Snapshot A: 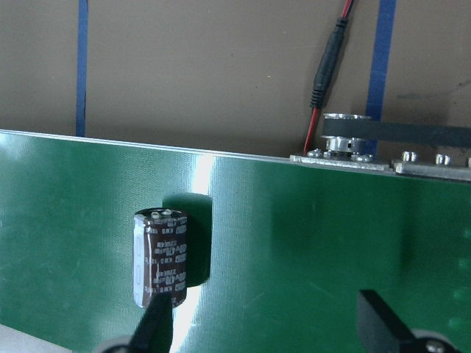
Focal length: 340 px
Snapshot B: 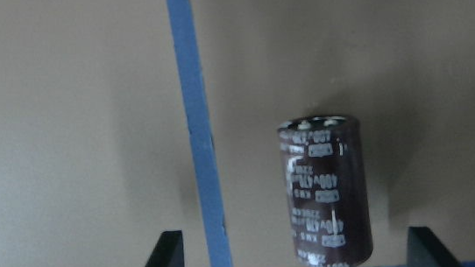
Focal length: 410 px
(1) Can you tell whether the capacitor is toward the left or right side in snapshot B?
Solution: right
